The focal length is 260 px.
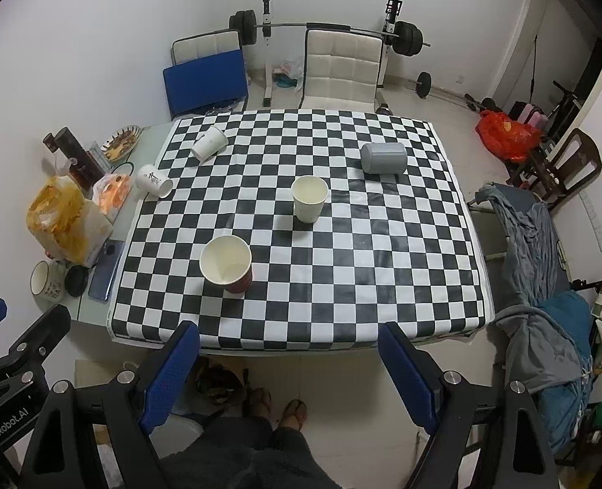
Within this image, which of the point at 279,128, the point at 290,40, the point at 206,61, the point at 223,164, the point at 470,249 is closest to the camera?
the point at 470,249

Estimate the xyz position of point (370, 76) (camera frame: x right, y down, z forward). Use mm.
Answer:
(394, -933, 1157)

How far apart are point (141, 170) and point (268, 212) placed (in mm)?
369

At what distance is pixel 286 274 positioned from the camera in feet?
1.72

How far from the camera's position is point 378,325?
1.578 ft

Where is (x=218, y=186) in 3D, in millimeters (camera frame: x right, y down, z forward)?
(-210, -151, 623)

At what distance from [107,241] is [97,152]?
1.007 ft

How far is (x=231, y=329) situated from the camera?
471mm

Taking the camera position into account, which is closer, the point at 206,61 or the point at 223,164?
the point at 223,164

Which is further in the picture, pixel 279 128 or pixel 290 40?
pixel 290 40

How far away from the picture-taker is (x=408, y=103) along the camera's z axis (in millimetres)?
2063

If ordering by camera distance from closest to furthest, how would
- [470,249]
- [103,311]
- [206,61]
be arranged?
[103,311], [470,249], [206,61]

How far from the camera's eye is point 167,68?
40.54 inches

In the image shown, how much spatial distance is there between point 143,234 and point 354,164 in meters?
0.59

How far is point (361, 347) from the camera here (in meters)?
0.50

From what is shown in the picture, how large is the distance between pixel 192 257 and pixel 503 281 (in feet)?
4.95

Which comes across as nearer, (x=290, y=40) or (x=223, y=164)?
(x=223, y=164)

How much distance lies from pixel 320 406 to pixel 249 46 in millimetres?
2797

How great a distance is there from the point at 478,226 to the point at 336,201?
1442 millimetres

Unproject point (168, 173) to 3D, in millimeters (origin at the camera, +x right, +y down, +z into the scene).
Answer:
(-379, -210, 647)

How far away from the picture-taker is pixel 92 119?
1.987 feet

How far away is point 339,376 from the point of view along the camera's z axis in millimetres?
1085

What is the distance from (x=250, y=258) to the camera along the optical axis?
42.6cm
